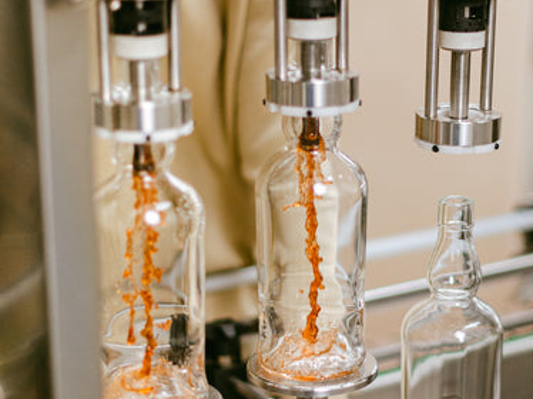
Work out how far the glass bottle at [451, 379] is from the camera's viewpoint. Answer in centimeters. Round it. Answer: 173 centimetres.
longest dimension the circular metal base plate at [312, 386]
Answer in centimeters. Round it. Answer: 9 centimetres.
